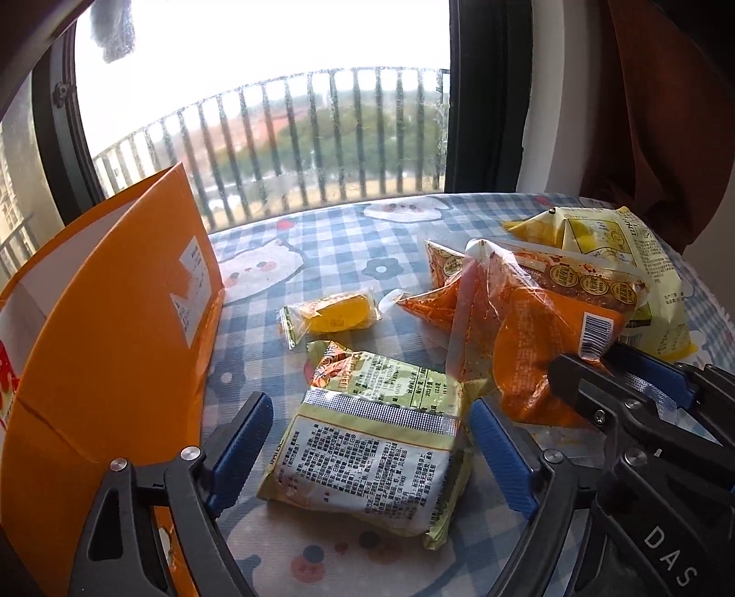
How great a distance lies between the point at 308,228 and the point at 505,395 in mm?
246

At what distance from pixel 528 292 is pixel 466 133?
0.46 meters

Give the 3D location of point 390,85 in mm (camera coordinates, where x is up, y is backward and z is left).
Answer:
(1478, -1317, -120)

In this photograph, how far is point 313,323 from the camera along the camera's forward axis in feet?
0.58

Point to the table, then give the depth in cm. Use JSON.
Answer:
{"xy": [349, 239], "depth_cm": 26.0}

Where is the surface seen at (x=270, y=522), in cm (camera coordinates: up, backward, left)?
(-9.7, -10.4, 4.9)

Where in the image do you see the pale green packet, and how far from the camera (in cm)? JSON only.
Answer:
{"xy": [368, 455], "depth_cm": 10.6}

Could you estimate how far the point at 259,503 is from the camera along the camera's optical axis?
111 millimetres

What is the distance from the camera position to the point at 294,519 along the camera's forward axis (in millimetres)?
107

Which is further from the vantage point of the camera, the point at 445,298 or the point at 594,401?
the point at 445,298

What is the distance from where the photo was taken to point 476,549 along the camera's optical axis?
0.09m

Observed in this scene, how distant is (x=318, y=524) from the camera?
105 mm

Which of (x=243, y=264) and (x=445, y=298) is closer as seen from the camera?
(x=445, y=298)

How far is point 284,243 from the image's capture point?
264mm

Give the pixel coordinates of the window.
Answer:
[262,92]

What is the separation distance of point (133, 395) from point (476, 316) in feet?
0.54

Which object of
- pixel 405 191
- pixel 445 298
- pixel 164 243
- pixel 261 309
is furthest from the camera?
pixel 405 191

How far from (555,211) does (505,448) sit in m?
0.17

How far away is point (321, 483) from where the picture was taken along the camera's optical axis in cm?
10.1

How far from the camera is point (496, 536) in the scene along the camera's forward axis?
9.5 cm

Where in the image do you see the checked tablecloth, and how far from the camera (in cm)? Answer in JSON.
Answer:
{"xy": [322, 239], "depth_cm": 26.4}
